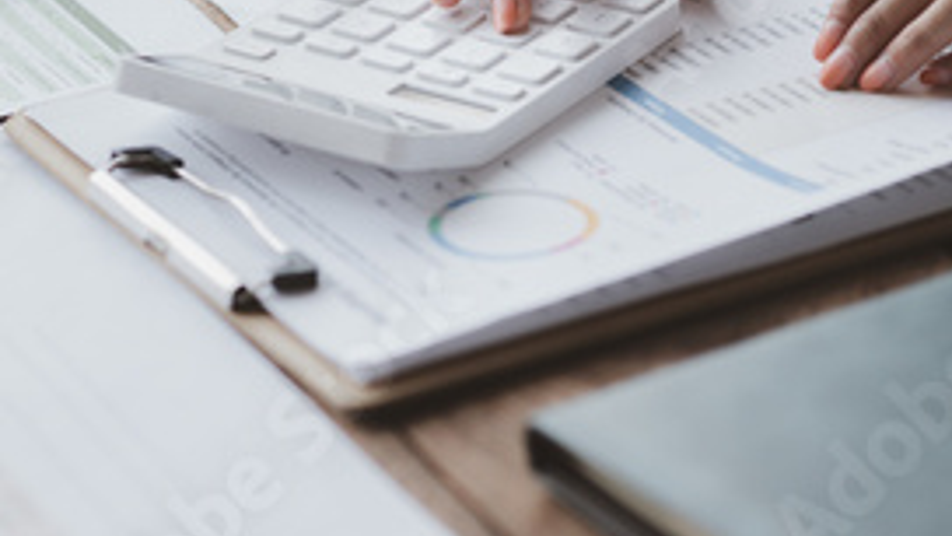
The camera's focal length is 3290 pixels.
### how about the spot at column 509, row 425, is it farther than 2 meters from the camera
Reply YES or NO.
NO.

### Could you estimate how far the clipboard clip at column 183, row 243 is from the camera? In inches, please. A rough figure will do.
The camera sees the clipboard clip at column 183, row 243 at a depth of 41 inches.

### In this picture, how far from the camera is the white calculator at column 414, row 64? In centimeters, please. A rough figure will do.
The range from the camera to the white calculator at column 414, row 64 is 111 centimeters.

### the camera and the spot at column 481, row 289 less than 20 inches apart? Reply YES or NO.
NO.

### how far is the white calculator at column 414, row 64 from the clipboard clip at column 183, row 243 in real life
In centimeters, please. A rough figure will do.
Straight-line distance, the clipboard clip at column 183, row 243 to the white calculator at column 414, row 64: 12 centimeters.

